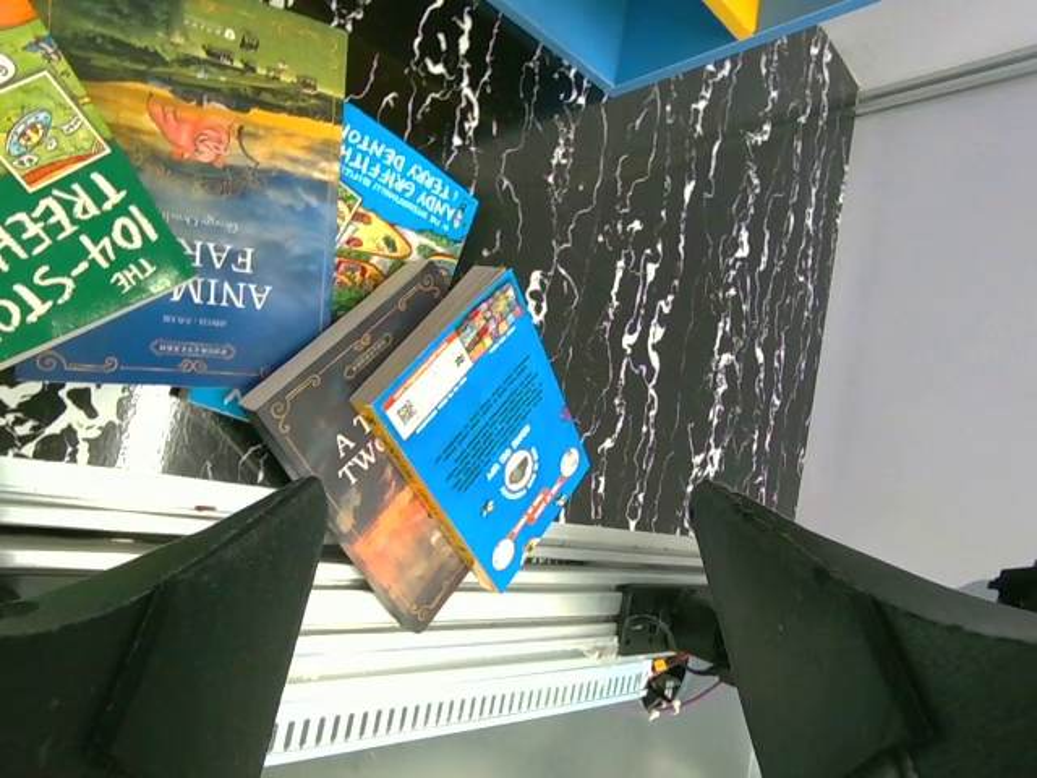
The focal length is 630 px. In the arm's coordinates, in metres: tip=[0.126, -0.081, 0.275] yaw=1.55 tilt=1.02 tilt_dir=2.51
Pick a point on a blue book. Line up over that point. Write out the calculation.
Blue book: pixel (478, 425)
Going straight down, the gripper lands at: (194, 395)
Gap right in the picture ~ 0.160 m
Gap up in the picture ~ -0.026 m
Picture right, in the arm's axes = (cos(yaw), sin(yaw)) = (cos(1.55), sin(1.55)) = (0.021, 1.000)
Picture up, in the arm's axes = (-sin(yaw), cos(yaw)) = (-1.000, 0.021)
Move = gap right * picture right + gap up * picture up = 0.160 * (0.021, 1.000) + (-0.026) * (-1.000, 0.021) = (0.029, 0.159) m
New position = tip + move = (0.126, -0.081) + (0.029, 0.159) = (0.155, 0.078) m
Length of the move = sqrt(0.029**2 + 0.159**2) = 0.162 m
Lined up already (within 0.02 m)? 0.162 >= 0.02, so no
